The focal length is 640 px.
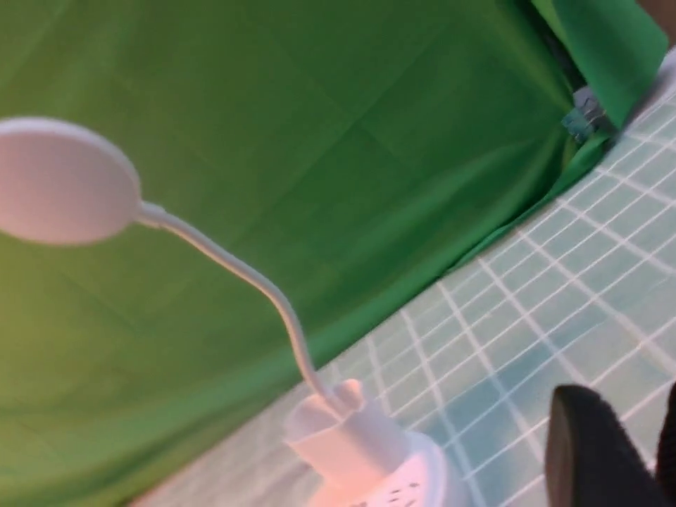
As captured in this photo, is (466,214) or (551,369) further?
(466,214)

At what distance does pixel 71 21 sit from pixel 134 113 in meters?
0.084

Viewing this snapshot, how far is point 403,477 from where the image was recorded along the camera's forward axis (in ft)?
1.356

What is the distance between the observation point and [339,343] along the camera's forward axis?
0.677 meters

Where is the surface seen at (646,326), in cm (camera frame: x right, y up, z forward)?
(19.9, -4.7, 39.8)

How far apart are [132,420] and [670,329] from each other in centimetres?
54.9

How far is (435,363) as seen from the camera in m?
0.541

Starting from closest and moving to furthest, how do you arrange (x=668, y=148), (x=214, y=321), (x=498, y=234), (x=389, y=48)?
(x=668, y=148) < (x=389, y=48) < (x=498, y=234) < (x=214, y=321)

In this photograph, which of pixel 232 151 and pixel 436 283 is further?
pixel 436 283

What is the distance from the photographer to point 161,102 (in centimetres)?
58.1

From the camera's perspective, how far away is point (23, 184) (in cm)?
31.5

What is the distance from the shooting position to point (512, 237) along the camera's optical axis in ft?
2.006

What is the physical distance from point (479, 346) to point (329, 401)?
0.148 m

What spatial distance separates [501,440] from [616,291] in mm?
135

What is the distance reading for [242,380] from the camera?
0.687 m

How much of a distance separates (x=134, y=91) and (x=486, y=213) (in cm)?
34.4

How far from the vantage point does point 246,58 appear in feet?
1.886

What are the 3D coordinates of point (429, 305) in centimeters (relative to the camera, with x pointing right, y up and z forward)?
(9.0, -5.2, 62.6)

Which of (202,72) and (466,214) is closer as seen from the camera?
(202,72)

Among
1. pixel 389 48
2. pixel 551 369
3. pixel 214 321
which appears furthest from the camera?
pixel 214 321

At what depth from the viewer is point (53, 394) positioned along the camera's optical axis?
702 mm

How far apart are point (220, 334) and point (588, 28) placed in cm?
47.2

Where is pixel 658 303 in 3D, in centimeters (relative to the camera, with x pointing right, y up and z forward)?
(21.1, -3.3, 40.5)
